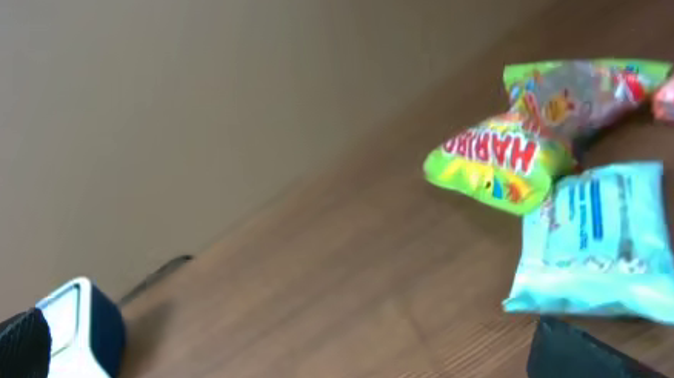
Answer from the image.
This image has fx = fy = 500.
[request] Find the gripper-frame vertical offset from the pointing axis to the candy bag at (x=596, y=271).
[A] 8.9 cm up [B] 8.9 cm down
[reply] B
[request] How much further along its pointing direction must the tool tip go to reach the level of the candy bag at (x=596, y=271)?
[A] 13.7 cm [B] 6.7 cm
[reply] A
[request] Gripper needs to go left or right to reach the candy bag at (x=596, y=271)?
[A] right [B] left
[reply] A
